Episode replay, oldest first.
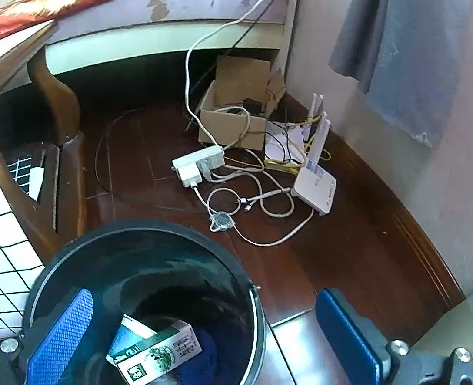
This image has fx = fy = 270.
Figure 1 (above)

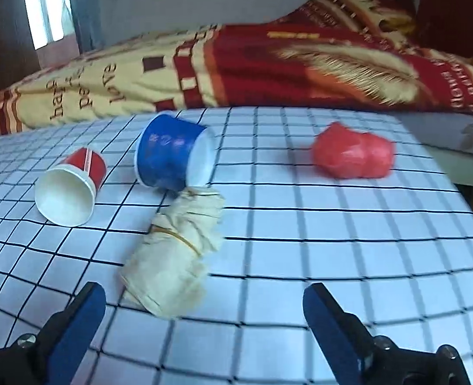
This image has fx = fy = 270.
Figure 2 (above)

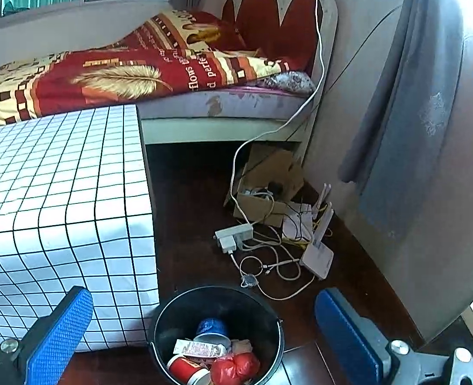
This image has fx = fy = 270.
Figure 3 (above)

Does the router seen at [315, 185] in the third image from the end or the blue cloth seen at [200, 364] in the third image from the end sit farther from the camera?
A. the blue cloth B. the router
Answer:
B. the router
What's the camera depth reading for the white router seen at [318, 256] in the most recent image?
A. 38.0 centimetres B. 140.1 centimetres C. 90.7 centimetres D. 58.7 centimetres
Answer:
C. 90.7 centimetres
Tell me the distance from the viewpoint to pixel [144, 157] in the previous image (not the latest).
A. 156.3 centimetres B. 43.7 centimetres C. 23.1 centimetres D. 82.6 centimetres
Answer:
C. 23.1 centimetres
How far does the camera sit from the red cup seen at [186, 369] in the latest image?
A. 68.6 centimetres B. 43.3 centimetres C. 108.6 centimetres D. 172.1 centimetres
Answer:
B. 43.3 centimetres
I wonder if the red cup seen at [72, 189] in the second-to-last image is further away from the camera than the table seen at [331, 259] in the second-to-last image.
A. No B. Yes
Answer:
B. Yes
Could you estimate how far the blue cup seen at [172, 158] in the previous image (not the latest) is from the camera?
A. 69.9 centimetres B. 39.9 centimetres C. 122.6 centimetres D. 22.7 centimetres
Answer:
D. 22.7 centimetres
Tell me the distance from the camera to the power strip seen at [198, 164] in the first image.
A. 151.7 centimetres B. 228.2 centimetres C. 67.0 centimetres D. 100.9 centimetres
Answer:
C. 67.0 centimetres
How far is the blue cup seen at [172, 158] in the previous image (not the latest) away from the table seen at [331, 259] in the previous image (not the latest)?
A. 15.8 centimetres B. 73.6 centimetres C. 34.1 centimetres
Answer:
A. 15.8 centimetres
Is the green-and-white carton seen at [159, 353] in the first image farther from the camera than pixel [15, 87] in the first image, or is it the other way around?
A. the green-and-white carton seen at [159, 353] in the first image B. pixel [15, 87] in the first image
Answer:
B. pixel [15, 87] in the first image
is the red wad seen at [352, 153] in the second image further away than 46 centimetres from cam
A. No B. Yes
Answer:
A. No
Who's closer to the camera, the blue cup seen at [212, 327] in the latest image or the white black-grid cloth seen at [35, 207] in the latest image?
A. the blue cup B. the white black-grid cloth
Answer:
B. the white black-grid cloth
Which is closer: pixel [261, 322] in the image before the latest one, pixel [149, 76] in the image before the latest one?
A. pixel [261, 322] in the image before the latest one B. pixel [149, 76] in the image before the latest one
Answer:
A. pixel [261, 322] in the image before the latest one
